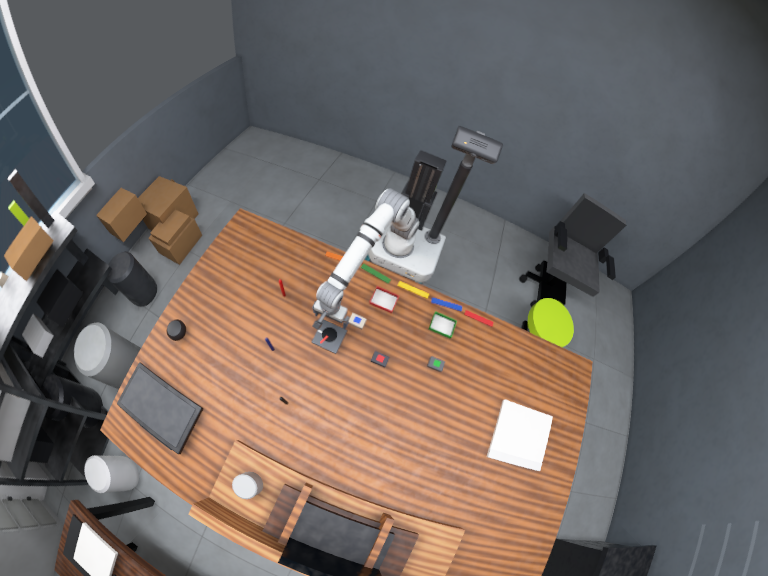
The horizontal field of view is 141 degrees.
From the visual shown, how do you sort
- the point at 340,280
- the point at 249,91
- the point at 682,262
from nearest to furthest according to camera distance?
1. the point at 340,280
2. the point at 682,262
3. the point at 249,91

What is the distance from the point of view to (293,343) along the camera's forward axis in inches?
51.58

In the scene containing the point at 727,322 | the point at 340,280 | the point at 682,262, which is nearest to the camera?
the point at 340,280

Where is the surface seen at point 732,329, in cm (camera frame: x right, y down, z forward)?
(268.2, 31.9, 130.4)

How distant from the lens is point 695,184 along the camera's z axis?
1580mm

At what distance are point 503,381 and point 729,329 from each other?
2.117 metres

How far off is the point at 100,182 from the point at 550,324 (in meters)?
3.390

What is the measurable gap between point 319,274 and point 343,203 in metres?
1.388

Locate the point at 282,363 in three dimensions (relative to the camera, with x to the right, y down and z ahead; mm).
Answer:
(-433, 322, 1261)

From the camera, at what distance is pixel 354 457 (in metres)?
1.129

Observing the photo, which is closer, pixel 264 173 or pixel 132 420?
pixel 132 420

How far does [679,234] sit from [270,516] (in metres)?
3.679

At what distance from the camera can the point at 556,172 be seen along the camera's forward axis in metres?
2.259

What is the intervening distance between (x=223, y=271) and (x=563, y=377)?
1832 millimetres

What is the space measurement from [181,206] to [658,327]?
14.745ft

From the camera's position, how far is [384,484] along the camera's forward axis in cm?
109.2

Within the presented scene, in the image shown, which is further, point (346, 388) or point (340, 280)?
point (346, 388)

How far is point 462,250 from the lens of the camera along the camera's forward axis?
2.655 m

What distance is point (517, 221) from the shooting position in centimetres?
288.5

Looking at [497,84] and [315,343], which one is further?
[497,84]

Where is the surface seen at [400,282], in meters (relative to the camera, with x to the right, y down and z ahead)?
(0.080, -0.027, 1.524)

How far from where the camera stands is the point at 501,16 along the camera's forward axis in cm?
142.2

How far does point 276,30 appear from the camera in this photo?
1.983 m
